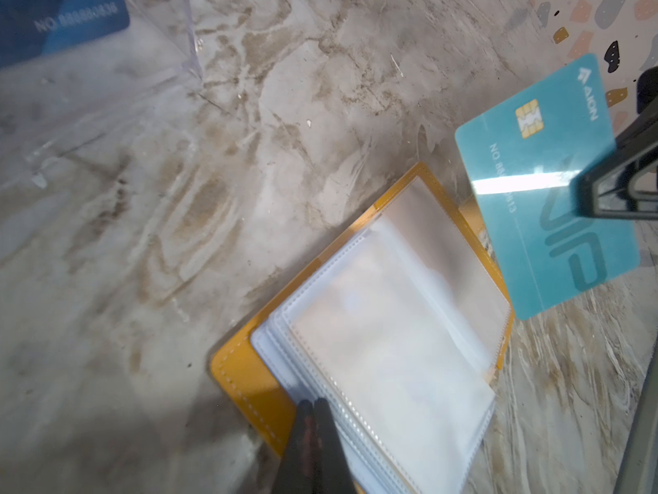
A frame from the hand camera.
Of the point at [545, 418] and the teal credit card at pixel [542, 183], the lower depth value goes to the teal credit card at pixel [542, 183].
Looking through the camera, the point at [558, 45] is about 57.2 cm away.
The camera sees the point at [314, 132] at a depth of 14.8 cm.
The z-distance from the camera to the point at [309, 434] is 7.5 cm.
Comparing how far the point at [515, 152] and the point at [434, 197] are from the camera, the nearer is the point at [515, 152].
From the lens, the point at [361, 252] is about 12.0 cm away.
